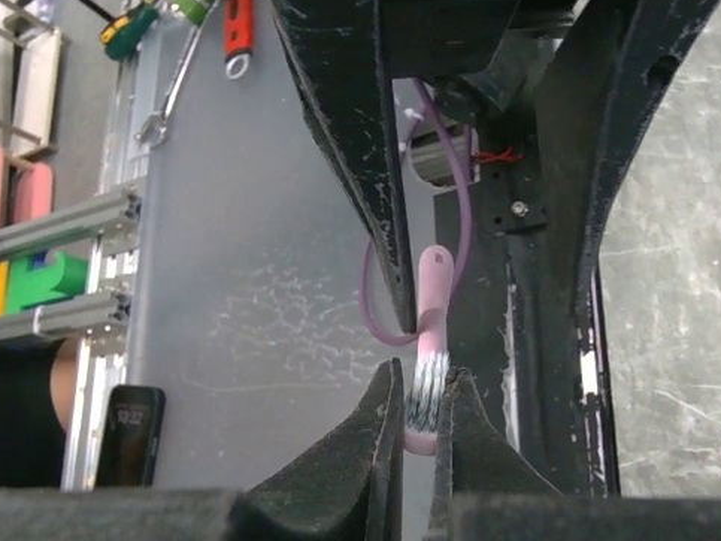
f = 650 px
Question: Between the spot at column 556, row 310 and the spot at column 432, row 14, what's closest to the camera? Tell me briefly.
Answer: Looks like the spot at column 432, row 14.

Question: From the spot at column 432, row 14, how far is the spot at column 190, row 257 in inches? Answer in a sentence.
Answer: That's roughly 23.4 inches.

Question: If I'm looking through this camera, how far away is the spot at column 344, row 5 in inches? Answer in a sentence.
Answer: I'd say 5.0 inches.

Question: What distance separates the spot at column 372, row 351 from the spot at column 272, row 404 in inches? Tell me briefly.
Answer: Around 4.5 inches, point to point.

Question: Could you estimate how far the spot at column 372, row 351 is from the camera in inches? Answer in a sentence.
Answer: The spot at column 372, row 351 sits about 21.8 inches away.

